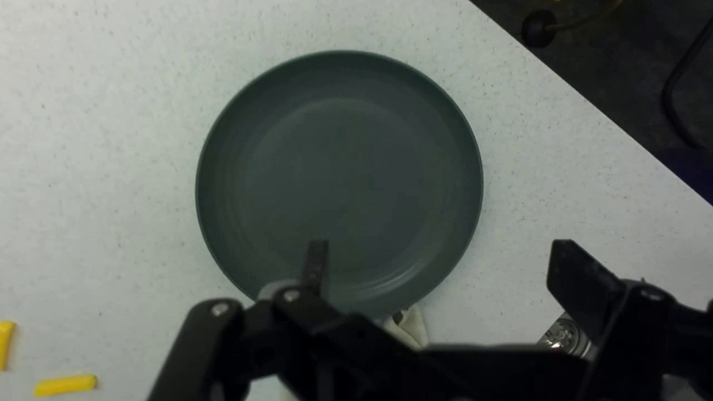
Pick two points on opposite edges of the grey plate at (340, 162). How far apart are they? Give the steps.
Physical size: about 25.5 cm
Opposite edges: (200, 159), (481, 201)
Size in the image = sqrt((481 - 200)^2 + (201 - 159)^2) = 284 px
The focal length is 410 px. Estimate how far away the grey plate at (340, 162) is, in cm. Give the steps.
Depth = focal length * physical size / size in the image = 410 * 25.5 / 284 = 36.8 cm
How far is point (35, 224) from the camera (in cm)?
36.8
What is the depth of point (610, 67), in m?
1.349
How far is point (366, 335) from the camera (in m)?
0.092
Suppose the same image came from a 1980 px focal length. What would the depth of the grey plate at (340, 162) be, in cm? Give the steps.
Depth = focal length * physical size / size in the image = 1980 * 25.5 / 284 = 177.8 cm
